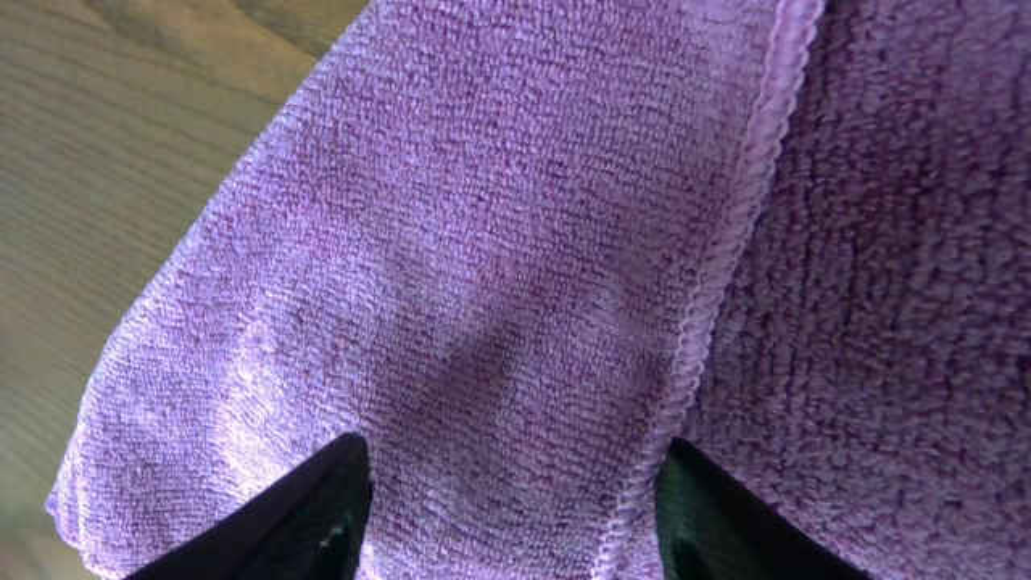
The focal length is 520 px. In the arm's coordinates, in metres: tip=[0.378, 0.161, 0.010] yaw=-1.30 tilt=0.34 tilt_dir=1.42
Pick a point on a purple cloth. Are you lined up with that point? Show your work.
Purple cloth: at (438, 287)
Spot straight below the gripper: (522, 455)
Offset right in the image ≈ -0.020 m
Offset up in the image ≈ 0.030 m
Image right, in the arm's axes = (cos(yaw), sin(yaw)) = (cos(-1.30), sin(-1.30)) = (0.267, -0.964)
Image up, in the arm's axes = (-sin(yaw), cos(yaw)) = (0.964, 0.267)
Move = offset right × image right + offset up × image up = -0.020 × (0.267, -0.964) + 0.030 × (0.964, 0.267) = (0.024, 0.027) m
New position = tip + move = (0.378, 0.161) + (0.024, 0.027) = (0.402, 0.188) m
Distance to move = √(0.024² + 0.027²) = 0.036 m
Lined up (within 0.02 m)? 0.036 ≥ 0.02, so no
